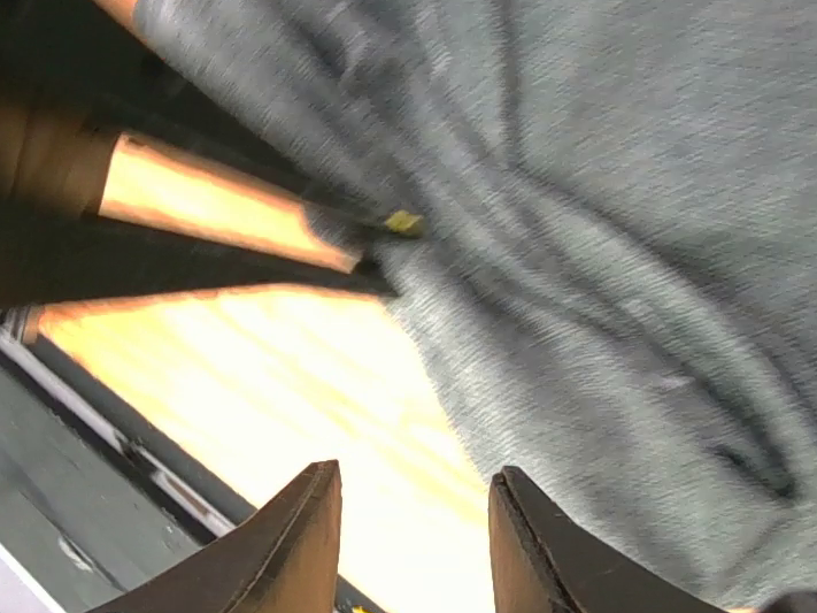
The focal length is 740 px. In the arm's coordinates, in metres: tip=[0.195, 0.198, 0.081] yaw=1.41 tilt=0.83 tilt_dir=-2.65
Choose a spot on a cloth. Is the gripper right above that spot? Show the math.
Cloth: at (777, 281)
Where the gripper would land: (517, 421)
Gap right in the image ≈ 0.054 m
Gap up in the image ≈ 0.037 m
Image right, in the arm's axes = (cos(yaw), sin(yaw)) = (cos(1.41), sin(1.41)) = (0.160, 0.987)
Image up, in the arm's axes = (-sin(yaw), cos(yaw)) = (-0.987, 0.160)
Move = gap right × image right + gap up × image up = 0.054 × (0.160, 0.987) + 0.037 × (-0.987, 0.160) = (-0.028, 0.059) m
Goal = tip + move = (0.195, 0.198) + (-0.028, 0.059) = (0.167, 0.257) m
Distance to move = √((-0.028)² + 0.059²) = 0.065 m
Lined up (within 0.02 m)? 0.065 ≥ 0.02, so no
